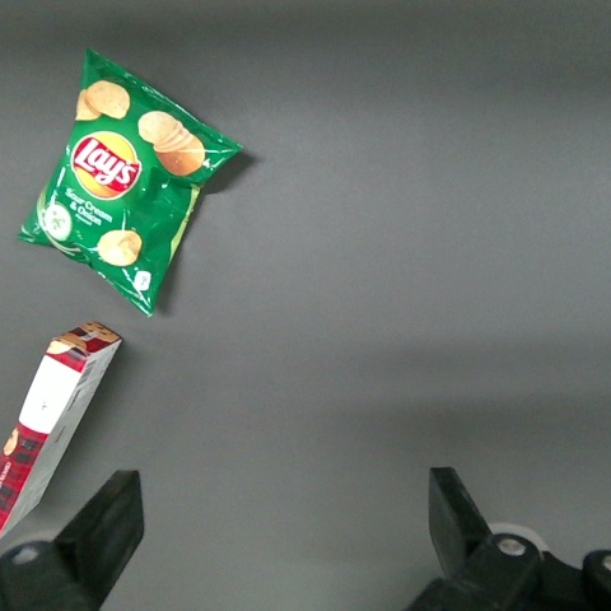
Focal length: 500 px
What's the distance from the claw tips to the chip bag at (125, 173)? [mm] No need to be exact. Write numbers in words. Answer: Three hundred eighty-six millimetres.
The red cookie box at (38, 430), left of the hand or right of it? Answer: Left.
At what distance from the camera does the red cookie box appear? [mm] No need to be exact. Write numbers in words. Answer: Four hundred eighty-four millimetres.
